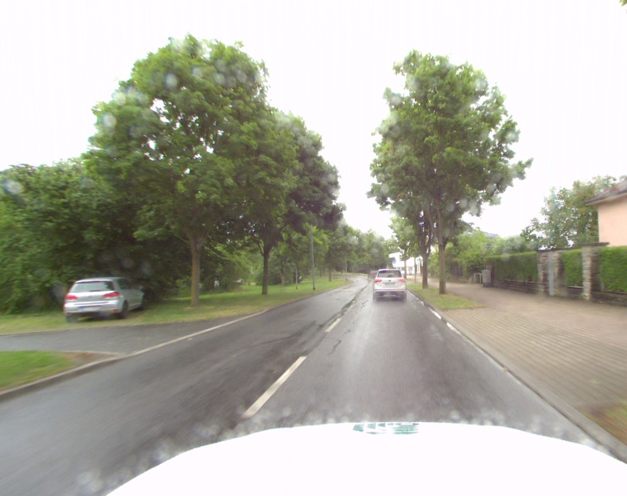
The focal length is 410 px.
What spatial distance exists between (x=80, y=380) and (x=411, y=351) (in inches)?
206

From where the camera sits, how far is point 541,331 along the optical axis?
798 centimetres

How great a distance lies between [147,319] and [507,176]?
53.3 ft

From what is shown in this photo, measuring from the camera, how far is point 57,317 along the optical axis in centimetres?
1752

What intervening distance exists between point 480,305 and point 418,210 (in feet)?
42.9

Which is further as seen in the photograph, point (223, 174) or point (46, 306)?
point (46, 306)

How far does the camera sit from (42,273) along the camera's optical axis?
18717 mm

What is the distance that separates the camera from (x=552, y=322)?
8.95 metres

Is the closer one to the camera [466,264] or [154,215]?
[154,215]

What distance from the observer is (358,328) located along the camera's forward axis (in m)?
10.6

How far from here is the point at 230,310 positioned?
53.7ft

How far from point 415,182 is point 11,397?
17157 mm

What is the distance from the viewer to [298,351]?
789 centimetres

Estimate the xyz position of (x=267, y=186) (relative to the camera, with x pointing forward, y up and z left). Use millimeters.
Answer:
(16586, 2351, 1634)

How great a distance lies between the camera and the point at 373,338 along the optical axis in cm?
882

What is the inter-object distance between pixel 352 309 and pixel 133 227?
32.6 feet

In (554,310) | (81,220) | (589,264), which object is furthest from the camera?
(81,220)

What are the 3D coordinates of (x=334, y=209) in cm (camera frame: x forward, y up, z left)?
(2739, 251, -163)

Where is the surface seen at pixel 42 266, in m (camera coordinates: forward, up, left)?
(18.82, -0.82, 10.81)

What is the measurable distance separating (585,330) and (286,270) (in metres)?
44.7

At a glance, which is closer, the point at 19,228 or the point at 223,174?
the point at 223,174

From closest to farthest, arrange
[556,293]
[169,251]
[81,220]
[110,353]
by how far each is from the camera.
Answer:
[110,353] → [556,293] → [81,220] → [169,251]

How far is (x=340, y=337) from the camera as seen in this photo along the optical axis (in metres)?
9.37
